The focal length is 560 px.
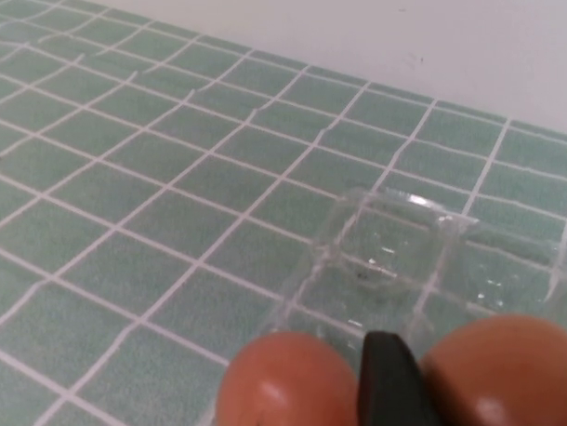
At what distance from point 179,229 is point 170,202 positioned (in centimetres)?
2.2

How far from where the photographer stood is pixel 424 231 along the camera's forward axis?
0.278m

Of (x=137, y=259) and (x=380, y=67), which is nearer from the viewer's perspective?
(x=137, y=259)

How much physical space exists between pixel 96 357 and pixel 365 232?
0.444 feet

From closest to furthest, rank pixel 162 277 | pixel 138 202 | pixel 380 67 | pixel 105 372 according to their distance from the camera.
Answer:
pixel 105 372 → pixel 162 277 → pixel 138 202 → pixel 380 67

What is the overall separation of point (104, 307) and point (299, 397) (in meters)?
0.112

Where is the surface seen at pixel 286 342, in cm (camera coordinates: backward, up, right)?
(-16.6, -3.8, 0.1)

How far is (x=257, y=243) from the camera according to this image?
26.6 centimetres

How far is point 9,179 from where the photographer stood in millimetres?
295

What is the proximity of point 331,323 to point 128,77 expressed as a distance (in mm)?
244

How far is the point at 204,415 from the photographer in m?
0.196

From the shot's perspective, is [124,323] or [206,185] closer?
[124,323]

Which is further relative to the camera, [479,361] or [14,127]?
[14,127]

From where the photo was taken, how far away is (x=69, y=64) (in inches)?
15.66

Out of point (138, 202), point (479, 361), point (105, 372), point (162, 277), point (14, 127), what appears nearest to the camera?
point (479, 361)

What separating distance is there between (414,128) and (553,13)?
3.82 inches

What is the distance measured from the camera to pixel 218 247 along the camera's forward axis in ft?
0.860

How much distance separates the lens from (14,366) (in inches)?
8.18

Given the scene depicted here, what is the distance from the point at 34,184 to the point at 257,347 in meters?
0.180

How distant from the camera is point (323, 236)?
27.2cm

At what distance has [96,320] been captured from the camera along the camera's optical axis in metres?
0.226

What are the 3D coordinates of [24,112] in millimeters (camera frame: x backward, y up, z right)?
(-348, 62, -158)

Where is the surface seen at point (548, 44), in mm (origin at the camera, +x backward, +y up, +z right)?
(-332, 97, 153)
